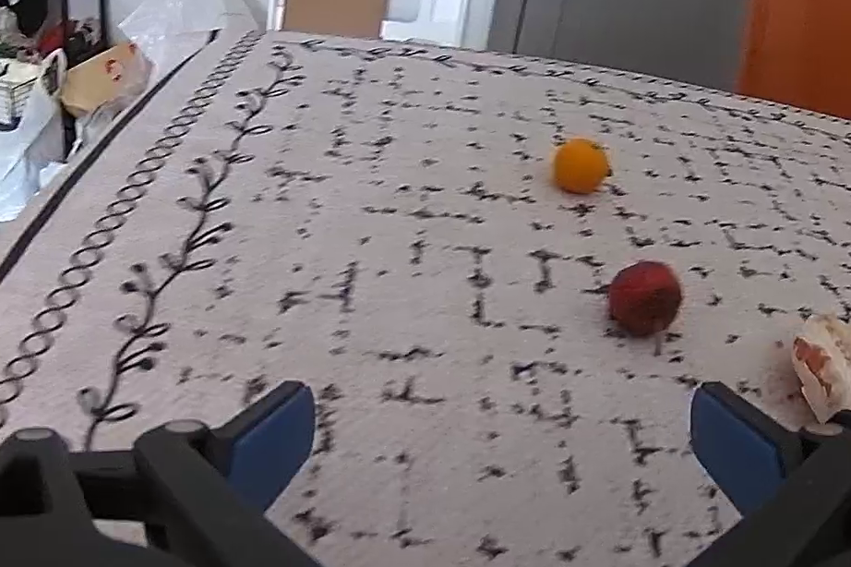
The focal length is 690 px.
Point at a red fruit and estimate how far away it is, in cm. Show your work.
Pixel: (648, 289)
Edges: (609, 312), (680, 285)
Span in pixels = √((680 − 609)² + (312 − 285)²) = 76 px
Real span ≈ 2.6 cm
Distance = focal length × real span ÷ span in pixels = 690 × 2.6 ÷ 76 = 23.6 cm
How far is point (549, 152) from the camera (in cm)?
33.9
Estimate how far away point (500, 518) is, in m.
0.17
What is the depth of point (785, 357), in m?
0.23
